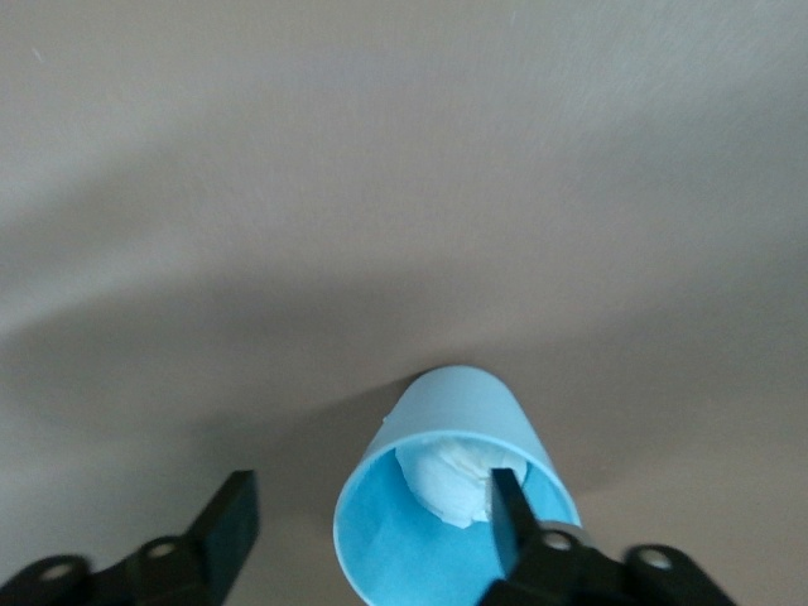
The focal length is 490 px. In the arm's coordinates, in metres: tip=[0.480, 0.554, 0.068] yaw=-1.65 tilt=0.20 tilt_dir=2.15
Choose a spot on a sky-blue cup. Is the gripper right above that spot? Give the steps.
Sky-blue cup: pixel (402, 558)
Where the gripper would land: (403, 404)
Error right in the image ≈ 0.008 m
Error up in the image ≈ -0.034 m
Image right, in the arm's axes = (cos(yaw), sin(yaw)) = (cos(-1.65), sin(-1.65)) = (-0.079, -0.997)
Image up, in the arm's axes = (-sin(yaw), cos(yaw)) = (0.997, -0.079)
Move = error right × image right + error up × image up = 0.008 × (-0.079, -0.997) + (-0.034) × (0.997, -0.079) = (-0.035, -0.005) m
New position = tip + move = (0.480, 0.554) + (-0.035, -0.005) = (0.445, 0.549) m
Length of the move = √((-0.035)² + (-0.005)²) = 0.035 m
Lined up (within 0.02 m)? 0.035 ≥ 0.02, so no
